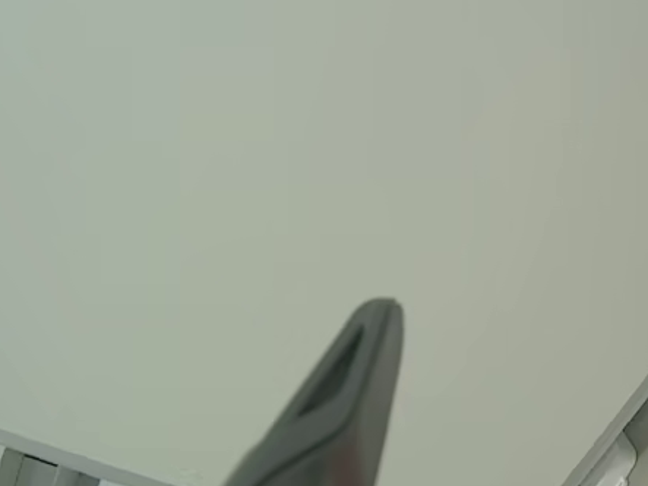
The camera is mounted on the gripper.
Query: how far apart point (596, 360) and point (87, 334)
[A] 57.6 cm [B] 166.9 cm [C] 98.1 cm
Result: [A]
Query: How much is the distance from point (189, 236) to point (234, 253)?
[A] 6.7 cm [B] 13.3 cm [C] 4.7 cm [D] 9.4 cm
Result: [C]
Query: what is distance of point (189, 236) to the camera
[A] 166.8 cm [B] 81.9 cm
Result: [B]
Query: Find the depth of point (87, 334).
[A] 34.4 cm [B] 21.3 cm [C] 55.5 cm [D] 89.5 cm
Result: [D]
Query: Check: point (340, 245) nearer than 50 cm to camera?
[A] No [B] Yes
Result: [A]
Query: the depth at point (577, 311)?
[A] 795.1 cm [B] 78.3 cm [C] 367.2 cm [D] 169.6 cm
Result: [B]
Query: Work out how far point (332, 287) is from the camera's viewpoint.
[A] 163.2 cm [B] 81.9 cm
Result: [B]
